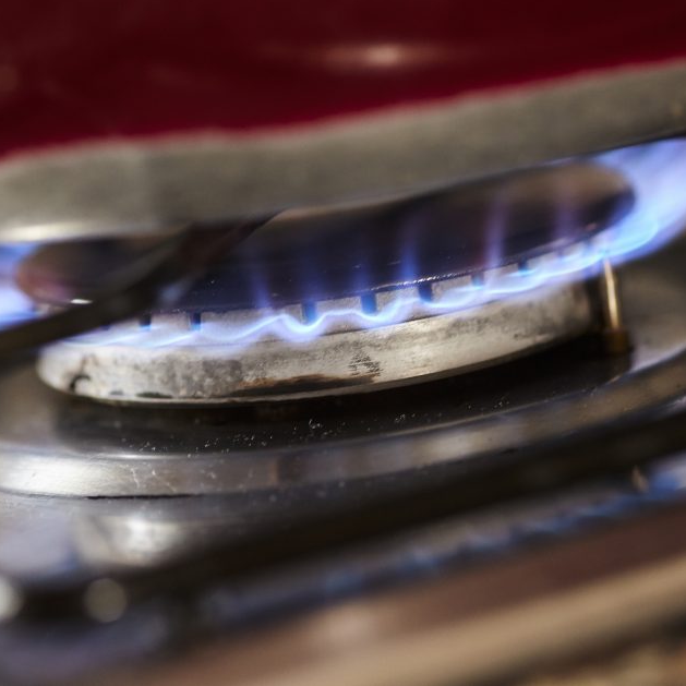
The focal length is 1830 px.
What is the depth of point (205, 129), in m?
0.19
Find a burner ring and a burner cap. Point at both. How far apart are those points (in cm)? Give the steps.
Burner ring: pixel (352, 425), depth ≈ 23.0 cm
Burner cap: pixel (346, 298), depth ≈ 23.0 cm
Offset in the image plane ≈ 1.6 cm
Depth offset = 23.0 − 23.0 = 0.0 cm
Straight-line distance = √(offset in the image plane² + depth offset²) = √(1.6² + 0.0²) = 1.6 cm
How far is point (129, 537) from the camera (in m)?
0.21
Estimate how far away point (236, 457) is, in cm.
22.4
